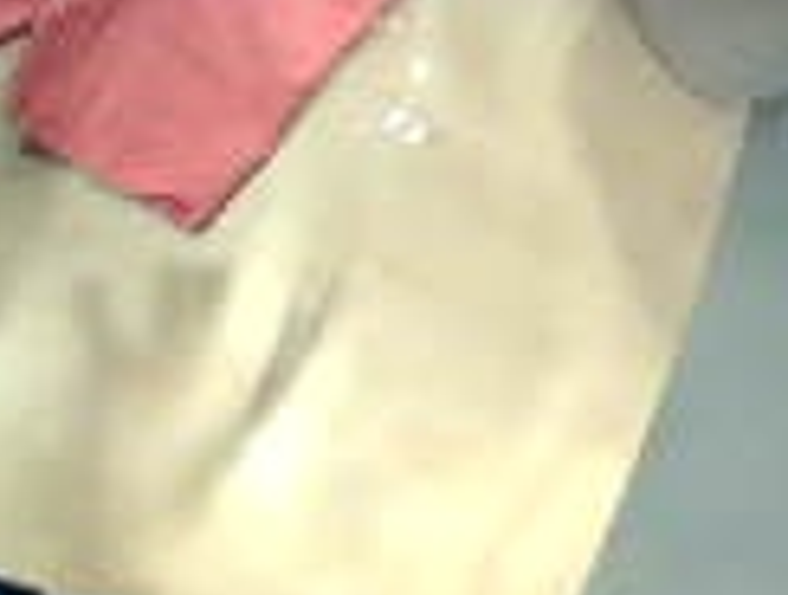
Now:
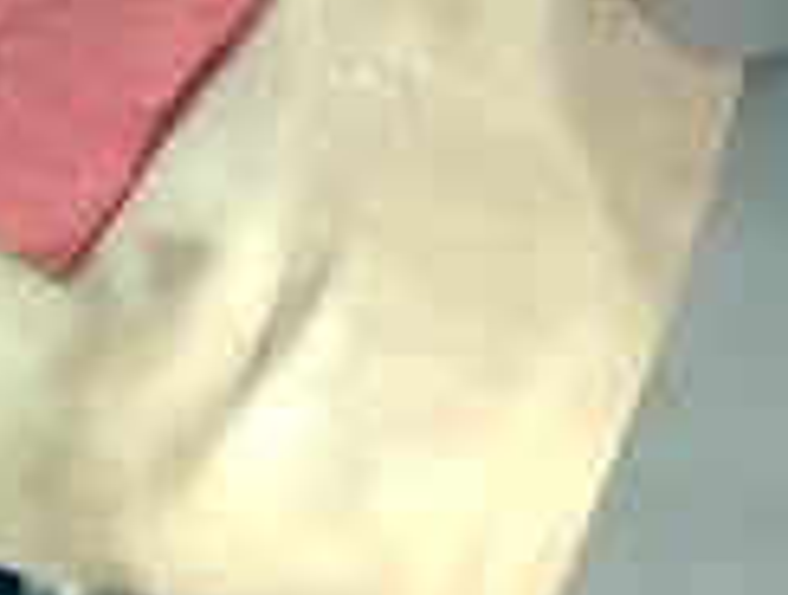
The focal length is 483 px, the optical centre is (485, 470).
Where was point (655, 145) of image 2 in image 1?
[662, 184]
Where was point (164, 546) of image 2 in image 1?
[181, 568]
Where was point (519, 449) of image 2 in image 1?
[529, 479]
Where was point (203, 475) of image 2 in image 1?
[222, 499]
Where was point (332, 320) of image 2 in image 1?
[339, 352]
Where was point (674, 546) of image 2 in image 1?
[680, 575]
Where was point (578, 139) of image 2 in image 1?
[588, 178]
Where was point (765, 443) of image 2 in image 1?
[769, 472]
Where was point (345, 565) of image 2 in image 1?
[357, 591]
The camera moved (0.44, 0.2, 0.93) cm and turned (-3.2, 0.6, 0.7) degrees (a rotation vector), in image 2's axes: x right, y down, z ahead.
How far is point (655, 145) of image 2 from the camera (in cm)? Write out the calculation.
Match in image 1: (662, 184)
Lens distortion: too large to triangulate
Depth: about 32.9 cm
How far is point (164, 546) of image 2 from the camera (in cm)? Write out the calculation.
Match in image 1: (181, 568)
Lens distortion: too large to triangulate
Depth: about 26.8 cm
